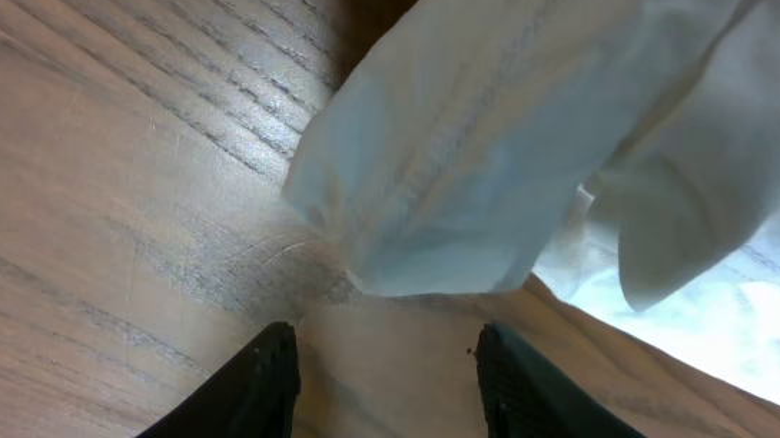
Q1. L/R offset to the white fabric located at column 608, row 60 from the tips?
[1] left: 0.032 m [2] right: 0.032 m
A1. 2

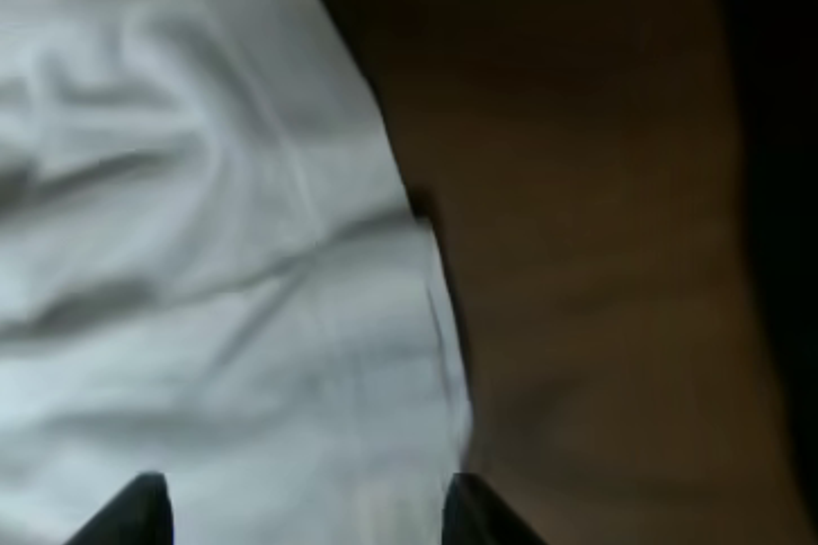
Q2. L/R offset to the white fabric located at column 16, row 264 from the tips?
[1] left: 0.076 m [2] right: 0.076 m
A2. 1

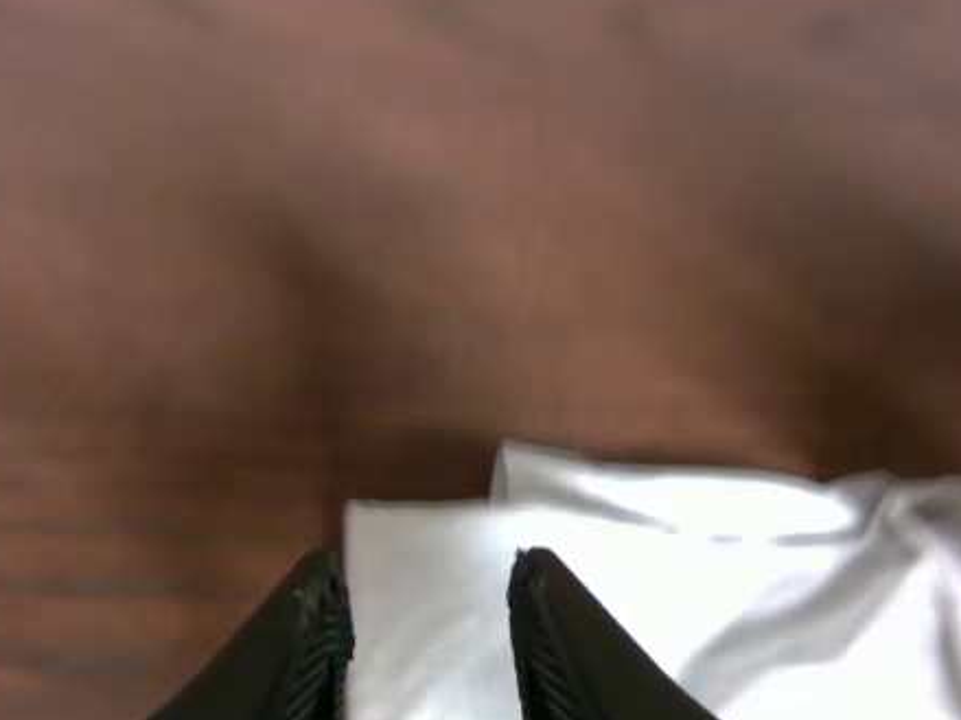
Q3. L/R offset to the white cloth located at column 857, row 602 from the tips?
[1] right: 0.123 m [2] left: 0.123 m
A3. 1

